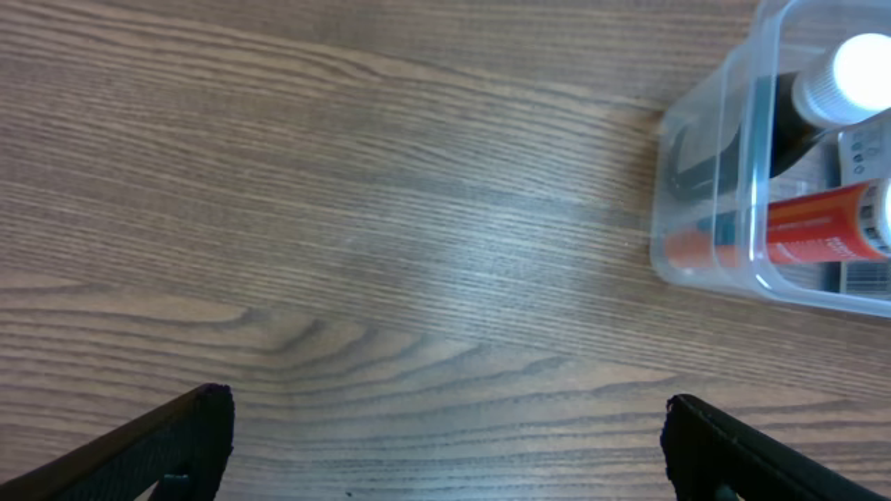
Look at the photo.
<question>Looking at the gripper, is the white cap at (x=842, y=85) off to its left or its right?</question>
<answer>right</answer>
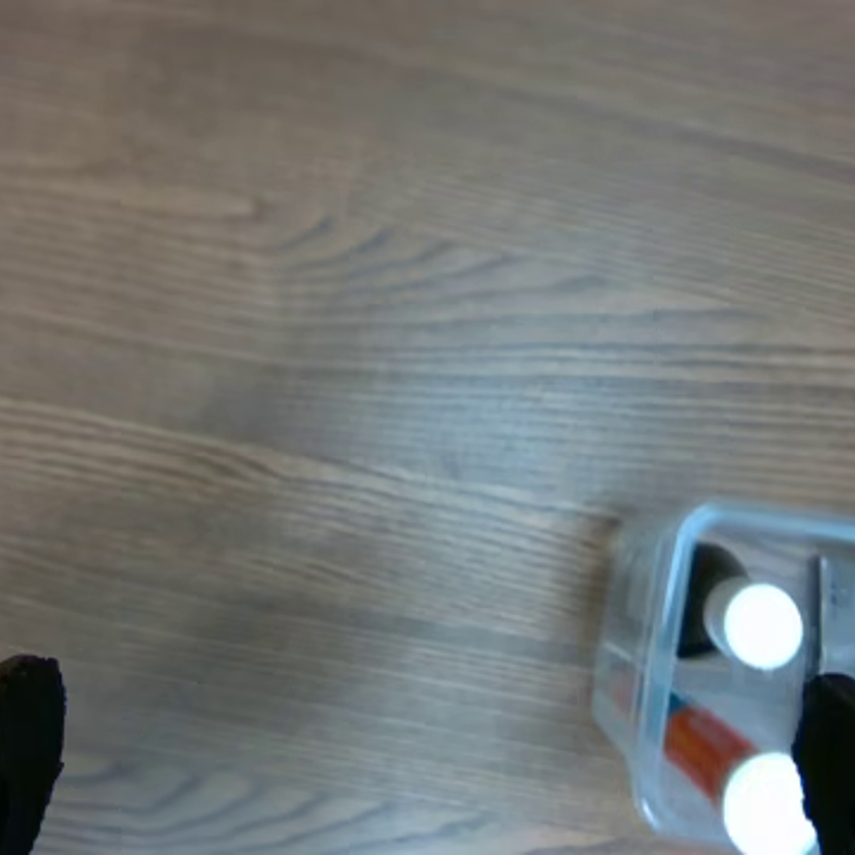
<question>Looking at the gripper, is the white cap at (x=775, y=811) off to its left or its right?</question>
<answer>right</answer>
